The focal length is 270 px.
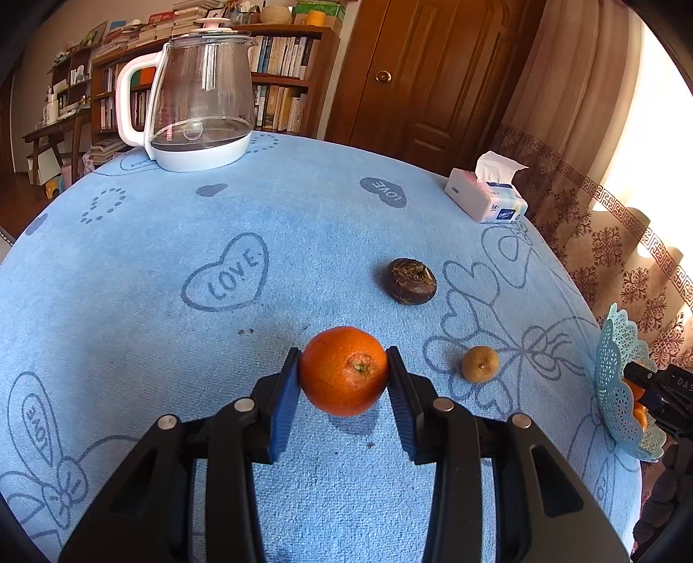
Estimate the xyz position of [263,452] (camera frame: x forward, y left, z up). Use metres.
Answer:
(0.062, 0.023, -0.047)

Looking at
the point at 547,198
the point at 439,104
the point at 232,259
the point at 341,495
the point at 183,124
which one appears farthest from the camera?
the point at 439,104

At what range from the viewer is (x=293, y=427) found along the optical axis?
0.123 meters

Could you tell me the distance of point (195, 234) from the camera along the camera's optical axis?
0.197 m

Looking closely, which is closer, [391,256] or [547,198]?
[391,256]

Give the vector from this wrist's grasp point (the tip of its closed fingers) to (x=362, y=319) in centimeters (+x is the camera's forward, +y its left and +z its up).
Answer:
(5.2, -1.3, 1.2)

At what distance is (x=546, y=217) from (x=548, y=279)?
2.523ft

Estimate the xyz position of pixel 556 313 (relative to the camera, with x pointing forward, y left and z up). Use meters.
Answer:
(0.247, -0.261, -0.033)

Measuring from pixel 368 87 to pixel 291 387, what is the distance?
1354mm

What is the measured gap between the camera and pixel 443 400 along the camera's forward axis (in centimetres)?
7.8

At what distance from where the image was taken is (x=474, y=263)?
266mm

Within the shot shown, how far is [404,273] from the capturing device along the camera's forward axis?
0.197 meters

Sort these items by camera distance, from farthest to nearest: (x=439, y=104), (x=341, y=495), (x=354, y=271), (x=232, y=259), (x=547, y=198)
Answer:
(x=439, y=104)
(x=547, y=198)
(x=354, y=271)
(x=232, y=259)
(x=341, y=495)

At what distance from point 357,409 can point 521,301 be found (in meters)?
0.239

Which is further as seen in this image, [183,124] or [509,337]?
[183,124]

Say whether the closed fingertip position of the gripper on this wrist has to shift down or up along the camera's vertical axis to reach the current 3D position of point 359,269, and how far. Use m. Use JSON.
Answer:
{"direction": "up", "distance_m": 0.048}

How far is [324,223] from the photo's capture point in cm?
24.7

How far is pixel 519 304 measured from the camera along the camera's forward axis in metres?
0.239

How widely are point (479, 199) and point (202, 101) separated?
1.296 ft

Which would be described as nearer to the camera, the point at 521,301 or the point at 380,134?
the point at 521,301

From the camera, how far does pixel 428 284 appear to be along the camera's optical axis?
197 millimetres

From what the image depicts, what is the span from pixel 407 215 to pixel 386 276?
0.418 ft

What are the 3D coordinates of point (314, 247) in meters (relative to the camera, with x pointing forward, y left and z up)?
(0.221, 0.024, 0.033)

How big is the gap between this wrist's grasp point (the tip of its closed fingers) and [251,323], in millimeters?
65

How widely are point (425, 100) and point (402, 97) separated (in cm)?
11.4

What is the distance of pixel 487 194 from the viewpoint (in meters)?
0.323

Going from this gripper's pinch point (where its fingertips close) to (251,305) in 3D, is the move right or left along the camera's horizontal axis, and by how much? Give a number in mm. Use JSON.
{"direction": "left", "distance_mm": 60}
